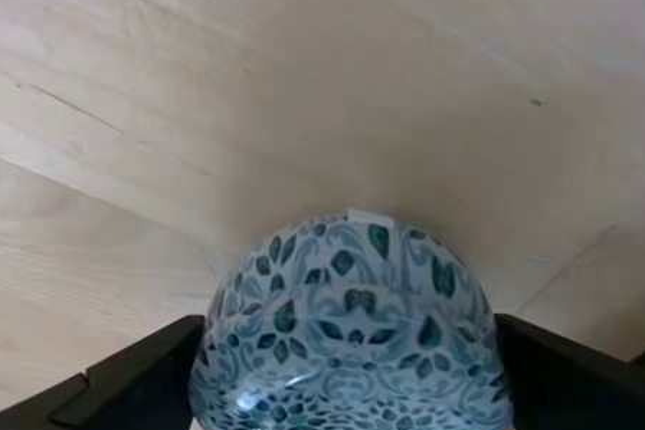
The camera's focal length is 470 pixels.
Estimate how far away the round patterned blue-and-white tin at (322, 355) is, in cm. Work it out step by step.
Actual span ≈ 5.5 cm
Endpoints: (199, 355), (497, 355)
Span in the image = 497 - 199 = 298 px
Depth = focal length * actual span / span in the image = 470 * 5.5 / 298 = 8.7 cm
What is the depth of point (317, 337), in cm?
7.8
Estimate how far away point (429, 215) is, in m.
0.11
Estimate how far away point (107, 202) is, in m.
0.12
